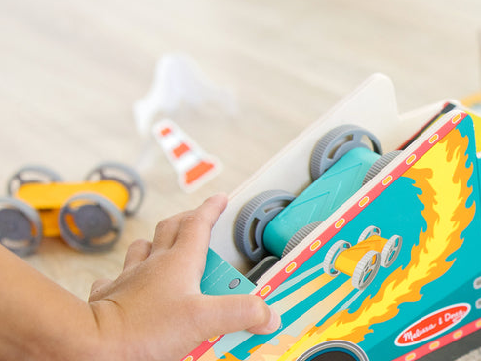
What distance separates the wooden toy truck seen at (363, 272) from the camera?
70.0 cm
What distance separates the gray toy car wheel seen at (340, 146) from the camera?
76.9 cm
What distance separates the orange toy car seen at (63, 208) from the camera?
87.8 cm
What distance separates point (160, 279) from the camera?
67.9 cm
